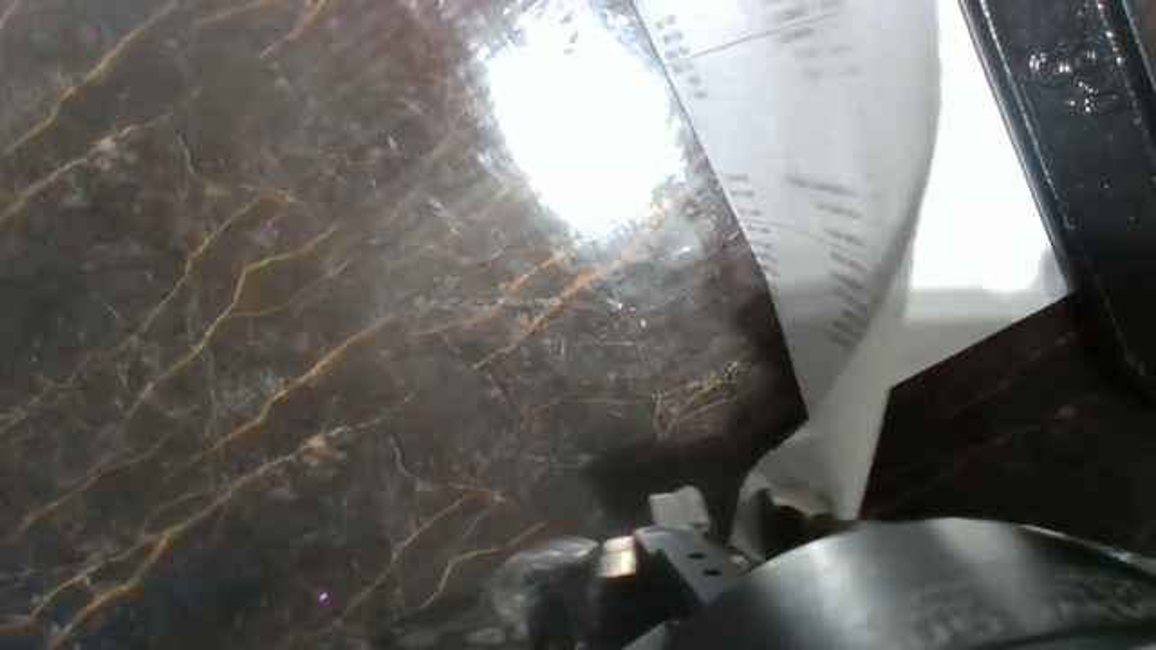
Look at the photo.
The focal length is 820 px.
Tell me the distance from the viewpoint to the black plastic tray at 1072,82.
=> ~28.3 centimeters
